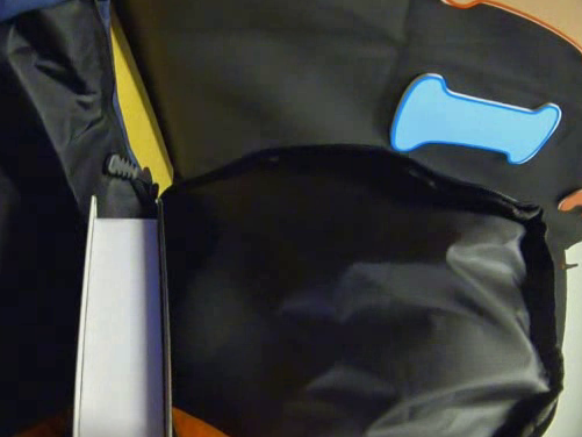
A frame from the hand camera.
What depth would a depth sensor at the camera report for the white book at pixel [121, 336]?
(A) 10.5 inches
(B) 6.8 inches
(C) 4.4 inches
C
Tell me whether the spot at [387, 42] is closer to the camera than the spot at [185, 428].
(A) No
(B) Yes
A
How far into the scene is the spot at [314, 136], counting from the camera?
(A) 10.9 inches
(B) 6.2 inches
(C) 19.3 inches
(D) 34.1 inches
C
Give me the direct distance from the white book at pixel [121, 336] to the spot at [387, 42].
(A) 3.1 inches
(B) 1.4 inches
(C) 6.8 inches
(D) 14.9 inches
D
